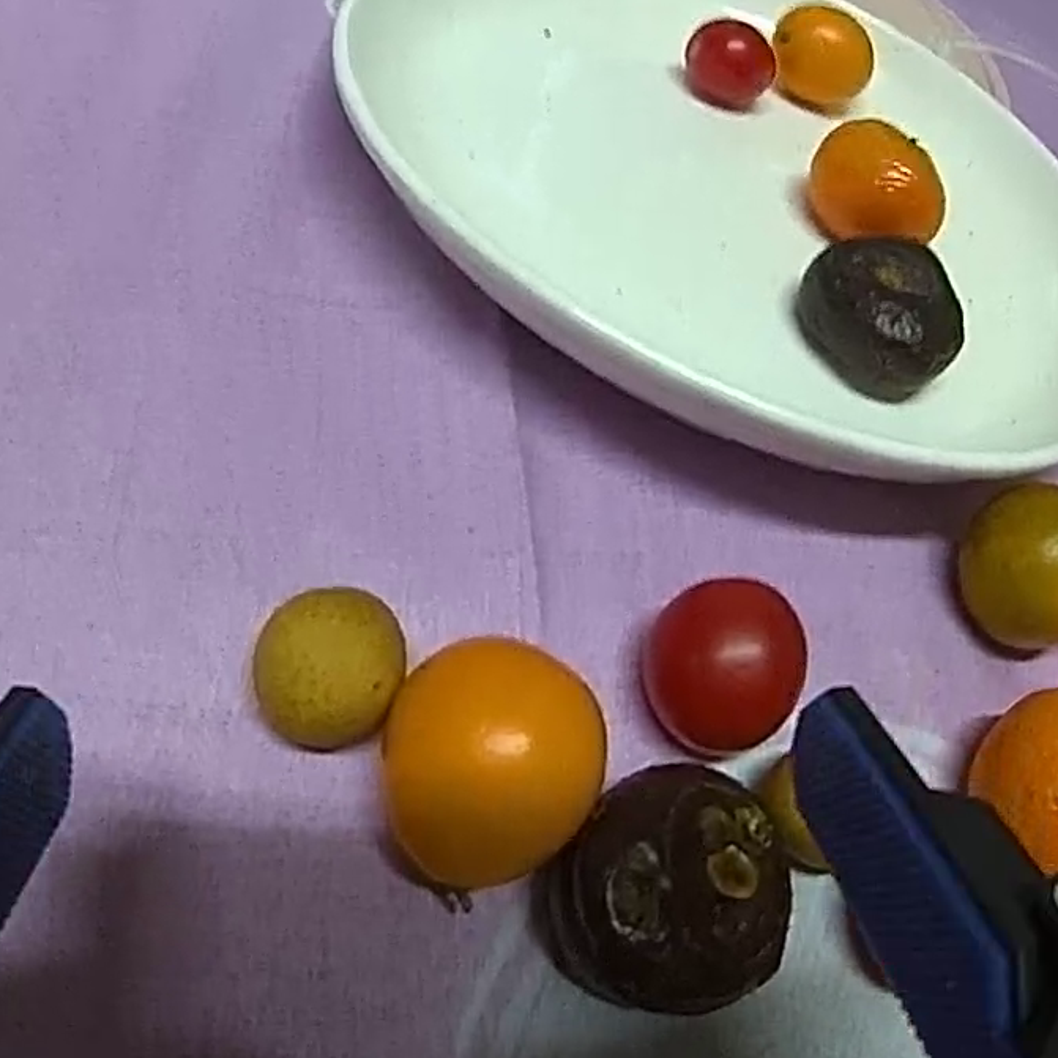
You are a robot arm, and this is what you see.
Q: To widen the gap between the yellow-green fruit at (327, 661) and the orange at (492, 738) by nudging only the orange at (492, 738), which side of the orange at (492, 738) do you touch, left or right, in the camera's view?
A: left
Q: If the column index for the orange at (492, 738) were accidentally copied from the yellow-green fruit at (327, 661), would it be too small or too large, with columns numbered left to right?
A: too small
Q: When the red tomato at (721, 667) is dragged toward the photo's centre, which side of it trails, right or left?
A: right
